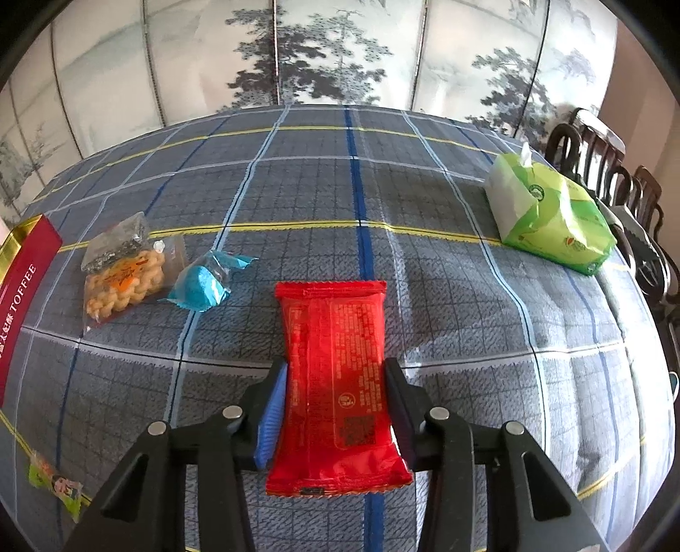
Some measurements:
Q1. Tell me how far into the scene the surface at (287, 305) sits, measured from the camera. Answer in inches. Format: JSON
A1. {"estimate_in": 5.1}

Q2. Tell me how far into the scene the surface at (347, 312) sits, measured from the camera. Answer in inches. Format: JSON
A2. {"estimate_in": 5.0}

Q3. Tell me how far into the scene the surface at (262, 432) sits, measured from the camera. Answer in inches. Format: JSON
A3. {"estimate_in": 2.8}

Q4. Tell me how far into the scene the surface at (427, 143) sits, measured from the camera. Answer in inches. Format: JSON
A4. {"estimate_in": 11.7}

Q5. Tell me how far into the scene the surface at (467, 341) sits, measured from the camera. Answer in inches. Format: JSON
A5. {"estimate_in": 5.3}

